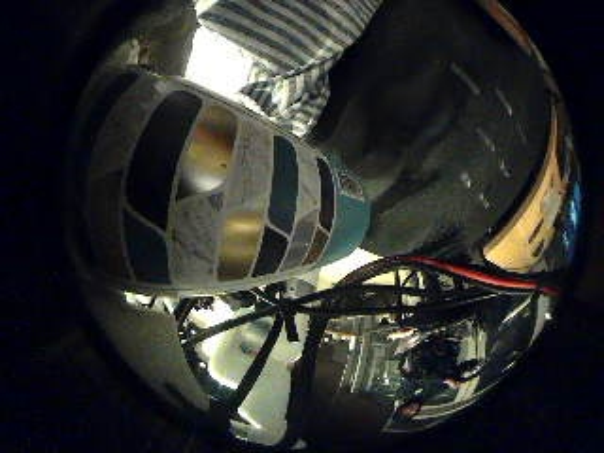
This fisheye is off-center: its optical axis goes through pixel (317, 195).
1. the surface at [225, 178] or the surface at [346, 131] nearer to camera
surface at [225, 178]
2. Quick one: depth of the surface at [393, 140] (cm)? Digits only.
15.4
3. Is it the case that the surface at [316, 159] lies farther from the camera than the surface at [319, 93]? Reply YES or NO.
NO
